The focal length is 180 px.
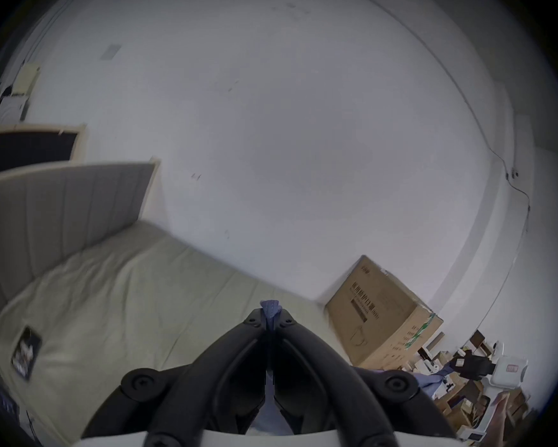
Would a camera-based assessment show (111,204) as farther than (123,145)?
No

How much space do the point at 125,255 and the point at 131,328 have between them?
0.387m

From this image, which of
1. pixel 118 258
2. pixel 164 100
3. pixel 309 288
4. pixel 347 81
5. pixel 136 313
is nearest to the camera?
pixel 136 313

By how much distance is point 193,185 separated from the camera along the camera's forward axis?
3.238 feet

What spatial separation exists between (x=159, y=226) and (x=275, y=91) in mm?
1108

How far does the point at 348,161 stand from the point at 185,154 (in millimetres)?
991

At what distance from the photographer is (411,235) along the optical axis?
124.5cm

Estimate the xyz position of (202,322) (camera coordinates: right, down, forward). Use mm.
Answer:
(-293, 382, 590)

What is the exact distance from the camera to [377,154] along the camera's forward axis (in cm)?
104.7

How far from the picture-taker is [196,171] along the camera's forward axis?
96.9 cm

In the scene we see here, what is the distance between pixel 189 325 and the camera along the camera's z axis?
54.1cm

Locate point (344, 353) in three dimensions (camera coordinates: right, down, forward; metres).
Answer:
(0.401, 0.761, 0.849)

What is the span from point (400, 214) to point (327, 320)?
3.087 feet

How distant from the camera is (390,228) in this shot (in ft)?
3.963

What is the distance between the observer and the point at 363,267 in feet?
3.928

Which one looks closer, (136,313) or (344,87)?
(136,313)

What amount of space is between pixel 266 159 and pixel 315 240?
1.960 feet

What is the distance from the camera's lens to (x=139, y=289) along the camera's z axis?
1.732 feet

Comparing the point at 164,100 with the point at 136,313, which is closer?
the point at 136,313

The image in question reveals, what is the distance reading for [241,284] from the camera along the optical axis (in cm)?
98.5

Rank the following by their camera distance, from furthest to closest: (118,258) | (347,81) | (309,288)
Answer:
1. (309,288)
2. (347,81)
3. (118,258)

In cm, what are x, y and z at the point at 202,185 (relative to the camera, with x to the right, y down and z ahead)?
(-44.7, -22.7, 99.7)

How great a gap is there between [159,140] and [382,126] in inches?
56.63
